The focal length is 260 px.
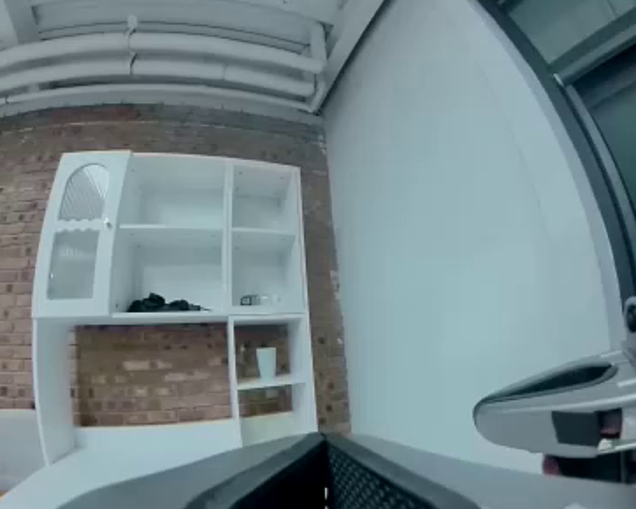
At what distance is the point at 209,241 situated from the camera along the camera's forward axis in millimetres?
1086

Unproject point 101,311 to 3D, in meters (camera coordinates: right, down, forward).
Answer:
(-0.719, 0.156, 0.729)

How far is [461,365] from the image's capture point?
736mm

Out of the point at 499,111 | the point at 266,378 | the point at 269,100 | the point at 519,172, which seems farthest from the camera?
the point at 269,100

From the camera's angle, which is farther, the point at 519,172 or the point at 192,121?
the point at 192,121

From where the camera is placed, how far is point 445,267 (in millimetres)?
860

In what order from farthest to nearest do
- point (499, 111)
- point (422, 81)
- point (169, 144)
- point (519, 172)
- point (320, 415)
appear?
point (169, 144)
point (320, 415)
point (422, 81)
point (499, 111)
point (519, 172)

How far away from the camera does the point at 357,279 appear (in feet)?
4.336

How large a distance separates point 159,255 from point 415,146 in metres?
1.176

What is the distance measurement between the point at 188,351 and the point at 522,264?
4.255 feet

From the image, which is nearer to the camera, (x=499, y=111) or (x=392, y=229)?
(x=499, y=111)

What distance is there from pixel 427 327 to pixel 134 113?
1.919 metres

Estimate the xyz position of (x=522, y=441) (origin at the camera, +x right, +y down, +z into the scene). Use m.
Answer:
(0.117, 0.100, 0.101)

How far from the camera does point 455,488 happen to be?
0.156 feet

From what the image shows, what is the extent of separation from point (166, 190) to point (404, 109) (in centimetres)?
114.9

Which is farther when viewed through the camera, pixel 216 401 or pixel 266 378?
pixel 216 401

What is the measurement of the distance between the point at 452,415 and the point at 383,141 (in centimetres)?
120.1

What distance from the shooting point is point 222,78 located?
4.385ft

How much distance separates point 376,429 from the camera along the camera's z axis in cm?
103.9

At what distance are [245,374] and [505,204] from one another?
1.218 meters

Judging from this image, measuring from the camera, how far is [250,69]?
136.8 centimetres

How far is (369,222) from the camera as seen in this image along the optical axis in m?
1.278

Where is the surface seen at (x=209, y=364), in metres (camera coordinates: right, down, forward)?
(-0.497, 0.481, 1.085)
